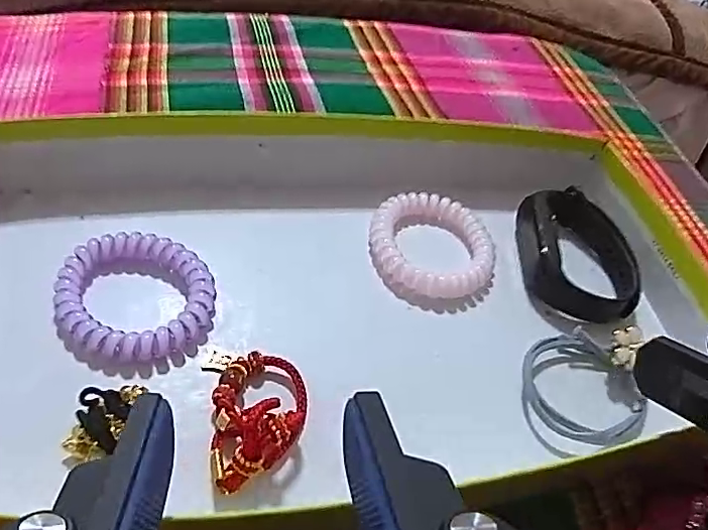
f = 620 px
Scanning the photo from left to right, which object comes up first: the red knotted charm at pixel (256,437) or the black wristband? the red knotted charm
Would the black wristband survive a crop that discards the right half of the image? no
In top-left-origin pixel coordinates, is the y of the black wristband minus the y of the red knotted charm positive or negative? negative
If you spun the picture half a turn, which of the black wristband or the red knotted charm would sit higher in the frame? the red knotted charm
